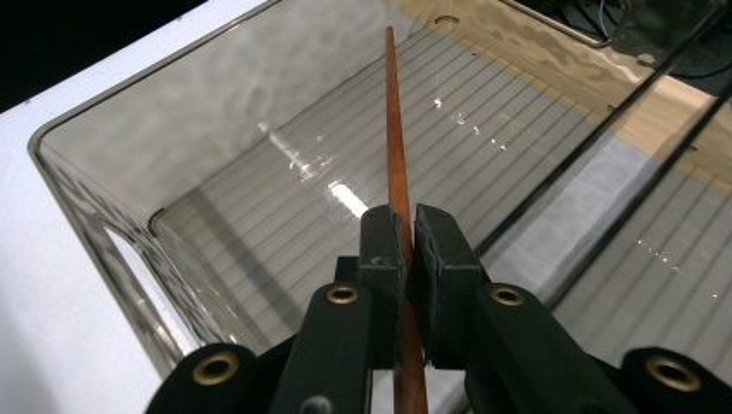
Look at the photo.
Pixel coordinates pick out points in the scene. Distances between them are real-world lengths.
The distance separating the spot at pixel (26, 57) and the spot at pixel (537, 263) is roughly 39.3 cm.
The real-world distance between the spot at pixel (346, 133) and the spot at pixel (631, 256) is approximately 16.8 cm.
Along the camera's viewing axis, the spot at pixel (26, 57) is 29.1 cm out.
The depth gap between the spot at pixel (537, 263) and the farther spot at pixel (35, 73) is 10.2 cm.
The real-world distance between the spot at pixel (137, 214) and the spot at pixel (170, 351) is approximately 12.0 cm.
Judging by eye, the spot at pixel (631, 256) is 18.6 cm from the camera.
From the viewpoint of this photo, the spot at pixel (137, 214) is 20.6 cm away.
